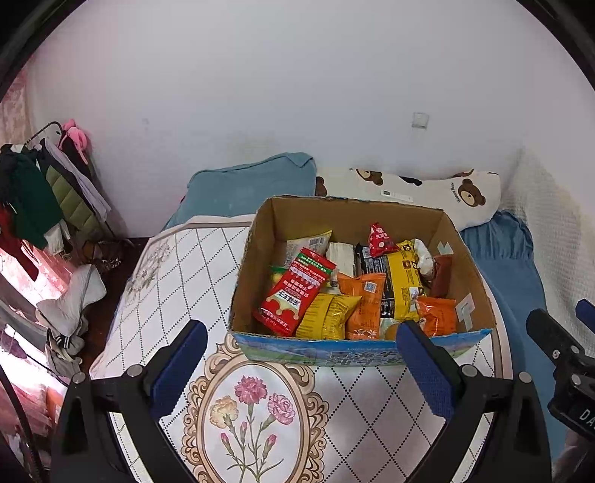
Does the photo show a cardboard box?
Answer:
yes
